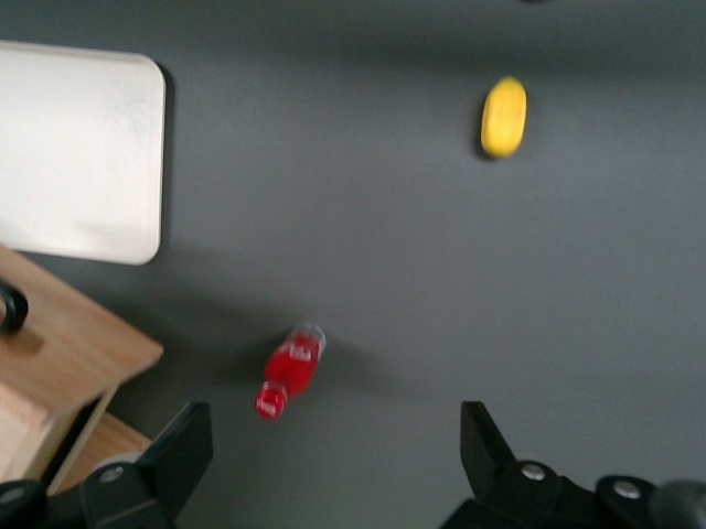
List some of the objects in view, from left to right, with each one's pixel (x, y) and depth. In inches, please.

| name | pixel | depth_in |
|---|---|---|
| wooden drawer box | [61, 370] | 12.6 |
| white rectangular tray | [82, 131] | 22.3 |
| red plastic bottle | [291, 367] | 18.3 |
| yellow corn toy | [504, 110] | 19.3 |

